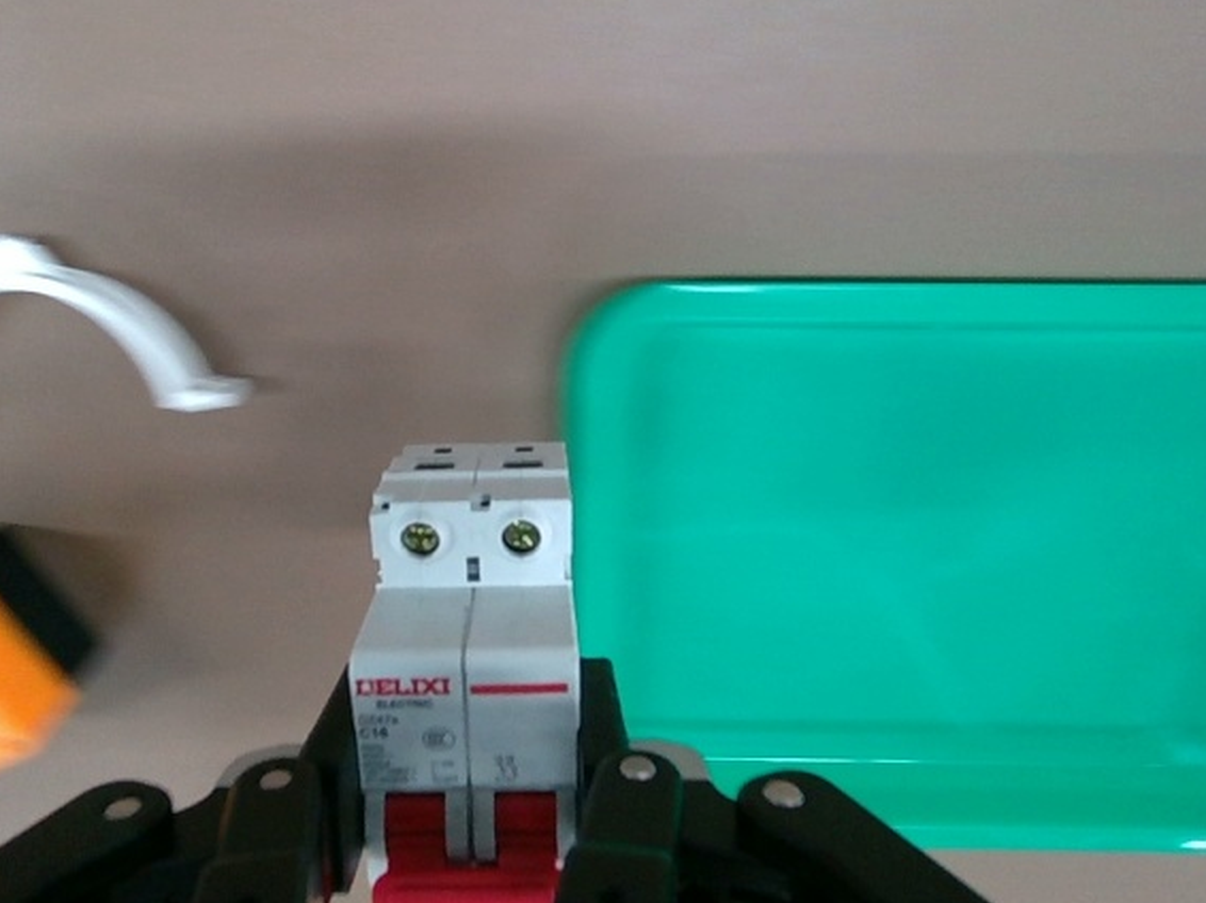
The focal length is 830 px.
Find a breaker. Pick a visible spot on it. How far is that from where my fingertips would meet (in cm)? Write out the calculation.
Where the fingertips would meet: pixel (477, 701), depth ≈ 16.4 cm
Breaker: pixel (467, 644), depth ≈ 13.3 cm
Forward = object depth − fingertip depth = 13.3 − 16.4 = -3.1 cm
Right of the fingertips ≈ 0.0 cm
Down from the fingertips ≈ -2.0 cm
Distance = √(forward² + right² + down²) = √((-3.1)² + 0.0² + (-2.0)²) = 3.7 cm
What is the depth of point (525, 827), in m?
0.135
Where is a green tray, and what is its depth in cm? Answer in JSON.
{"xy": [893, 527], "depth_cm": 34.9}
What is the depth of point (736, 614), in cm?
36.7
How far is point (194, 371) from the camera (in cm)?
32.9
